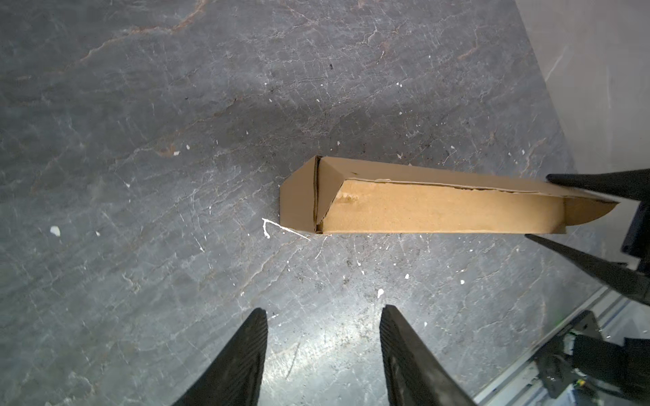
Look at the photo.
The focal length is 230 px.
### How far to the side of the end effector does the box at (439, 207) lie, in centimetres?
right by 9.8 cm

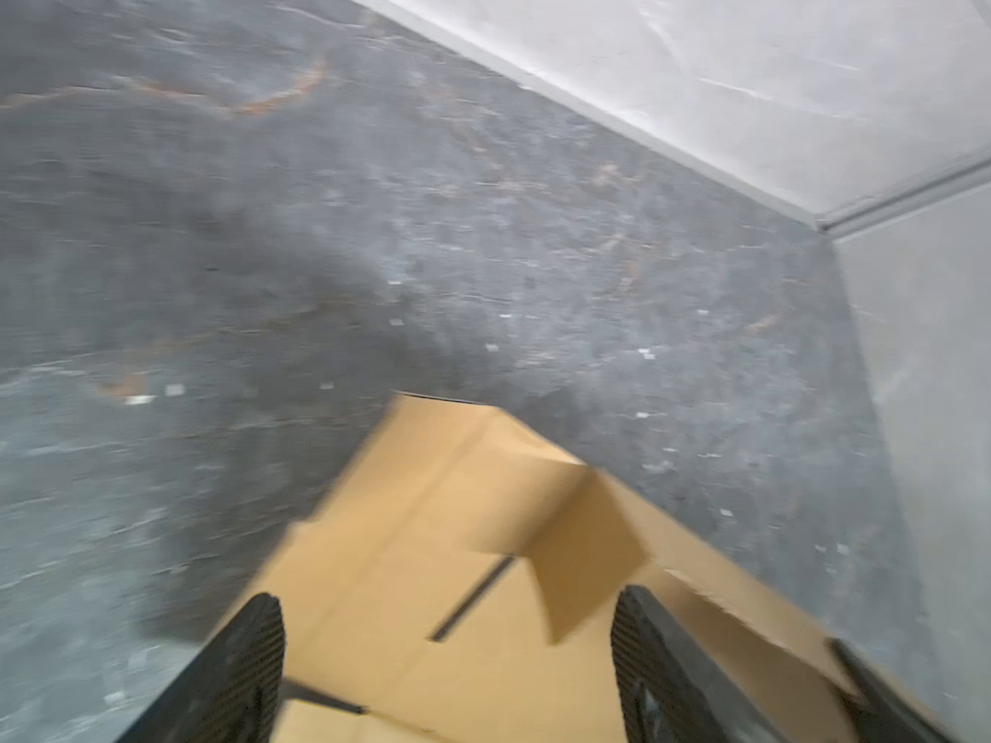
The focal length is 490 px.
### How far to the side of the end effector does the box at (433, 519) lie, in centimetres?
left by 0.5 cm

